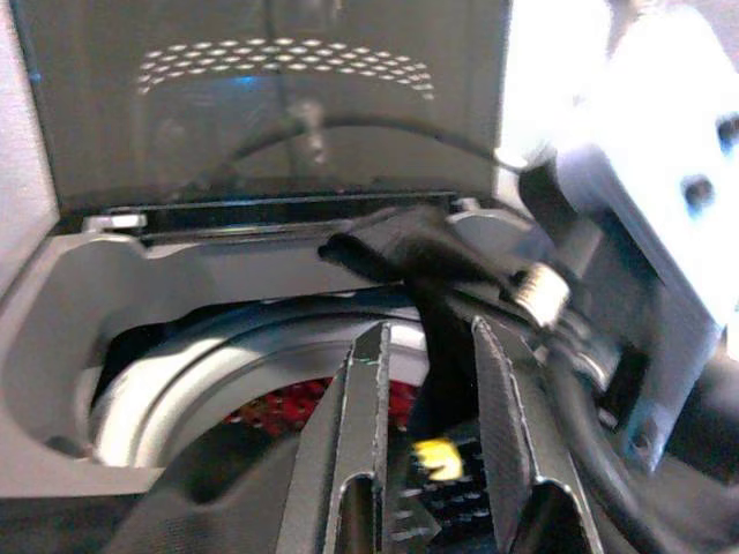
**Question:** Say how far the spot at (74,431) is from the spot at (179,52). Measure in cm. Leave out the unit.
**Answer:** 31.3

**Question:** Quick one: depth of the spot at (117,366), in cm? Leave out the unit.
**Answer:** 42.3

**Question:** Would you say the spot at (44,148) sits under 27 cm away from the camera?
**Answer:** no

